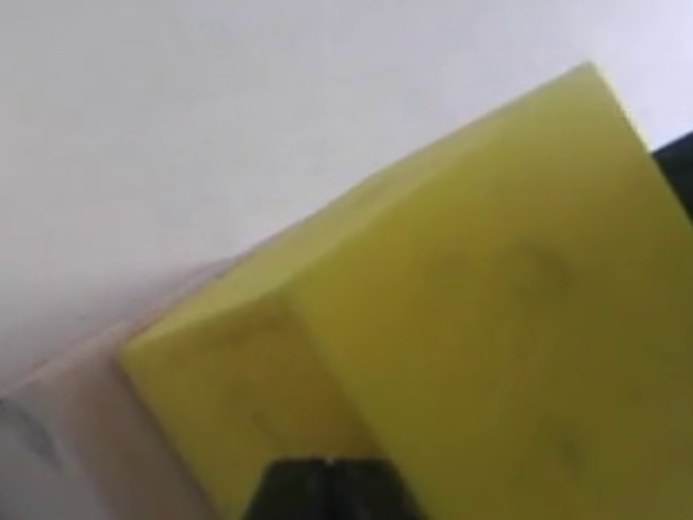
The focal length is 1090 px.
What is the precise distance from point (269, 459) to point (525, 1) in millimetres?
238

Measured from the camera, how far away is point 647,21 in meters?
0.364

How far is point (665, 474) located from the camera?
0.432ft

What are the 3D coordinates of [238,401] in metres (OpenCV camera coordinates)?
(-0.014, 0.018, 0.138)

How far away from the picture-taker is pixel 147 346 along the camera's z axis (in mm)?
157

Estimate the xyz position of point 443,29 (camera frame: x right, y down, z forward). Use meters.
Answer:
(0.029, -0.068, 0.322)

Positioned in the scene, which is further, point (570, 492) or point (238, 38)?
point (238, 38)

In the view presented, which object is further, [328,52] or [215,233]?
[328,52]

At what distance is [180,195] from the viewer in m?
0.270

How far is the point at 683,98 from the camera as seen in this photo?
36.4 cm

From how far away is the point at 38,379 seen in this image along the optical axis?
6.55 inches

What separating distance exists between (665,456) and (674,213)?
0.031 m

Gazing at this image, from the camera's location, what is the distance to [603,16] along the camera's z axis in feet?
1.165

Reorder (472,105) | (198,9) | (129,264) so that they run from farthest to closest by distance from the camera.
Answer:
(472,105)
(198,9)
(129,264)

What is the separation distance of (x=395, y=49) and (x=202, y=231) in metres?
0.084

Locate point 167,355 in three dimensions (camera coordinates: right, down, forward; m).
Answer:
(-0.025, 0.013, 0.151)

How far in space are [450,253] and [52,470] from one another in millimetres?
86

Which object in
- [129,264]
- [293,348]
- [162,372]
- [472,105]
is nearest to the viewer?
[293,348]

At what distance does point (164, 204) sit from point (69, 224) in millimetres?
24

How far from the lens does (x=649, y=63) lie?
0.360 metres

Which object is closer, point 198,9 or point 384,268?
point 384,268

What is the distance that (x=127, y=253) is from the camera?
0.260m
